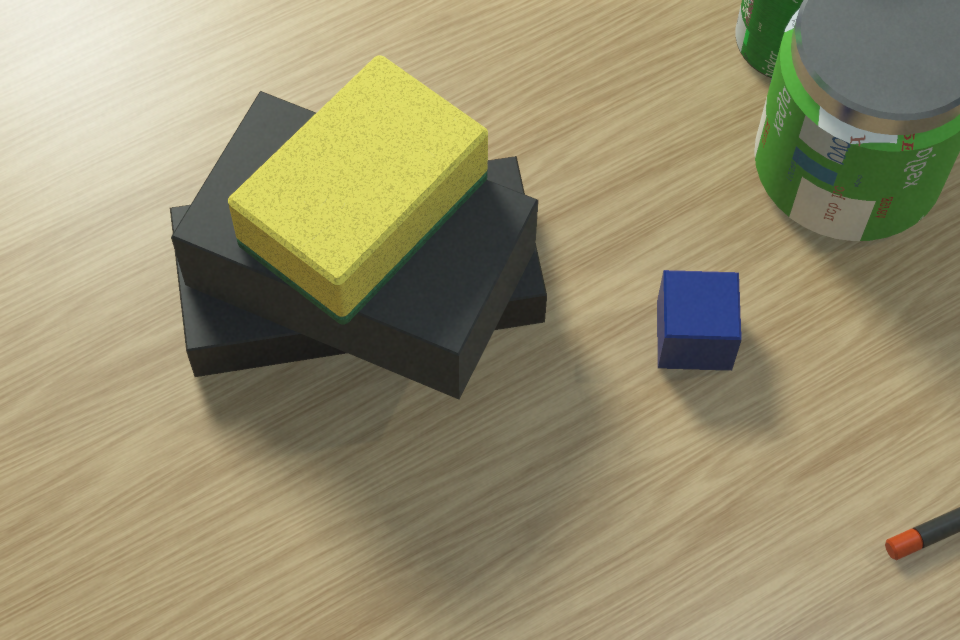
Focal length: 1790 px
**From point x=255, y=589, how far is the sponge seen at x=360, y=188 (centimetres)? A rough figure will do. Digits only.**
17

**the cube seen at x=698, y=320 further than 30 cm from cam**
Yes

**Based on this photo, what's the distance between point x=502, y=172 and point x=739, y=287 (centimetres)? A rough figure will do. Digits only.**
12

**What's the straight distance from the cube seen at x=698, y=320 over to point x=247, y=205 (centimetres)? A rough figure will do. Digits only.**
20

